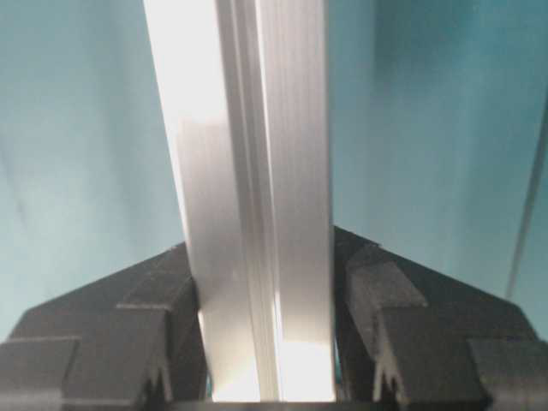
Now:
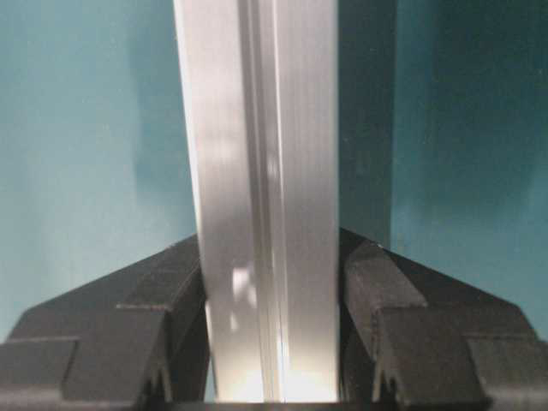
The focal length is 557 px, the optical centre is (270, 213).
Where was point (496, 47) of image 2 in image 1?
out of view
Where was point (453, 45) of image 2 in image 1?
out of view
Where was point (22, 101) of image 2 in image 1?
out of view
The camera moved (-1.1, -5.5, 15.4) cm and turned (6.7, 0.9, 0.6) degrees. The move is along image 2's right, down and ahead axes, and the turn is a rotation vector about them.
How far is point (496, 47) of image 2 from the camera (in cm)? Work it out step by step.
In image 1: out of view, so can't triangulate
Depth by eye ≈ 14.9 cm
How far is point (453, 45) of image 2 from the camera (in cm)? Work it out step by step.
In image 1: out of view, so can't triangulate
Depth by eye ≈ 15.0 cm
